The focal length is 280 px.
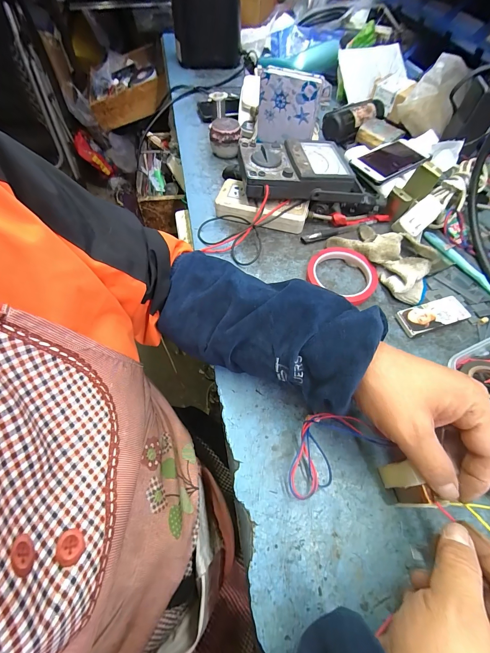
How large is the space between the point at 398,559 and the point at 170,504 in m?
0.217

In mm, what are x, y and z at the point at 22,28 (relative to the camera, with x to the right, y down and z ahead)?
(-960, -1288, 1224)

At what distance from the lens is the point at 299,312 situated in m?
0.238

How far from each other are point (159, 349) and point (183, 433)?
0.923m

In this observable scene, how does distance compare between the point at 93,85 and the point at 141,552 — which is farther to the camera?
the point at 93,85

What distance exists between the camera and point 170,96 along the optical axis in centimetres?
74.9

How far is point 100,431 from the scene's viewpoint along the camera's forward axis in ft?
0.662

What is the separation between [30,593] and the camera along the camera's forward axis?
0.131 metres

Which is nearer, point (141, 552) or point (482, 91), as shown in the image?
point (141, 552)

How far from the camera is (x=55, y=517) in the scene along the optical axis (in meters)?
0.159

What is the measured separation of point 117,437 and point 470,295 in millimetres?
483

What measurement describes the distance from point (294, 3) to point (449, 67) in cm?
61.3

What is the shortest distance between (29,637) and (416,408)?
0.246 m

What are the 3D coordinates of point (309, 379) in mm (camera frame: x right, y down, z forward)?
(57, 46, 247)

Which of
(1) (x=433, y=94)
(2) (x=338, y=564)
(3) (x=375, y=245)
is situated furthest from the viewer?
(1) (x=433, y=94)

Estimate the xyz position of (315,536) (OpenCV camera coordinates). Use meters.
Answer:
(0.064, 0.191, 0.257)

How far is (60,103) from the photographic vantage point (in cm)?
151.7

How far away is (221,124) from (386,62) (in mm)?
471

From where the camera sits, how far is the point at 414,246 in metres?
0.430

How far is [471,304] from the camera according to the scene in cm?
39.9

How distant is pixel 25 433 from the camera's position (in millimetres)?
152

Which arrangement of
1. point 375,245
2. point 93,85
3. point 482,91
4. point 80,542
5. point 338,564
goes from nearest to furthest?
point 80,542 < point 338,564 < point 375,245 < point 482,91 < point 93,85

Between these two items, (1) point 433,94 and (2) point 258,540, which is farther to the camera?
(1) point 433,94
